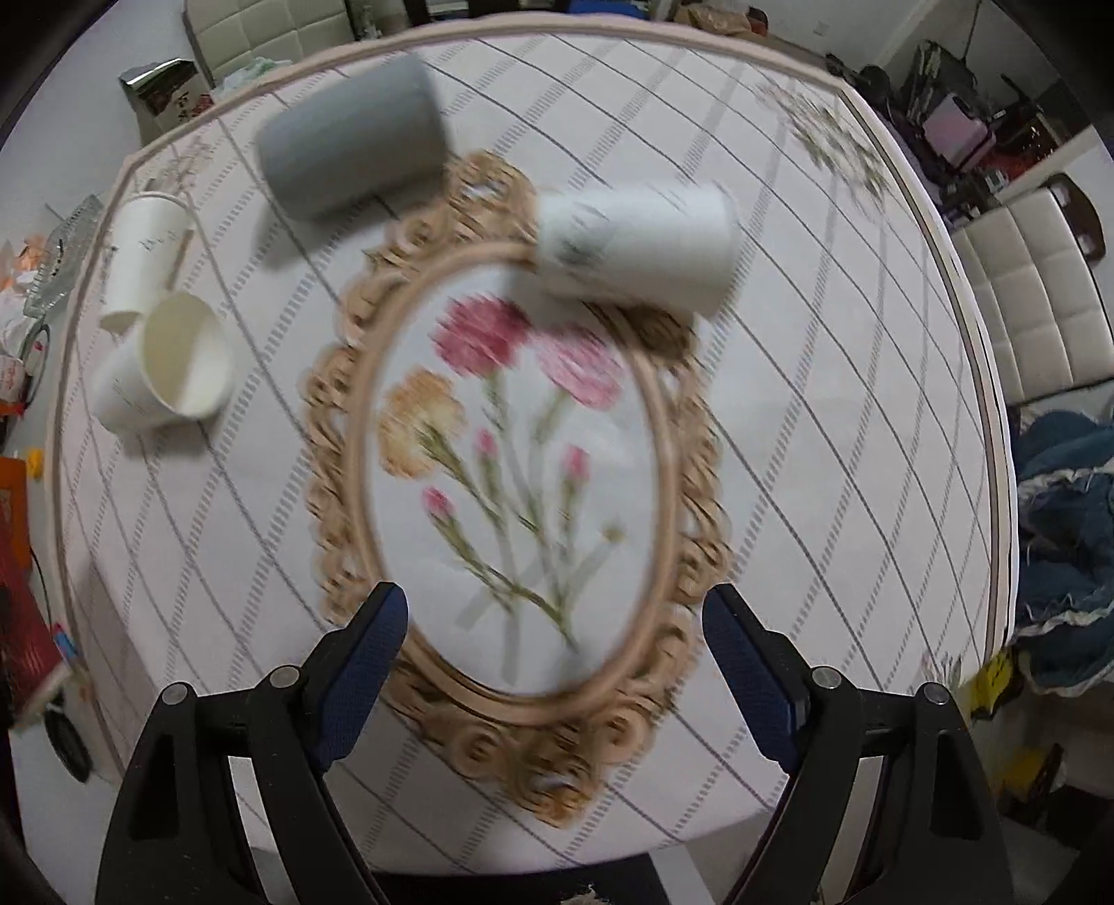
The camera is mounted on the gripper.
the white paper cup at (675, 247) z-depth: 0.15 m
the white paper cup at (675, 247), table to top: 0.07 m
